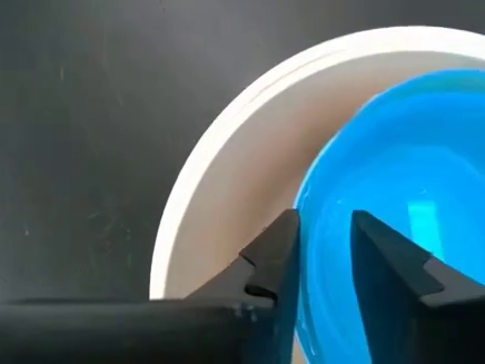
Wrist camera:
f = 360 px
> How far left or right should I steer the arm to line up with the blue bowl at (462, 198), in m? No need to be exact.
0.05 m right
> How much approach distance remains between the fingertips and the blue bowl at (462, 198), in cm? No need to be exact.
2 cm
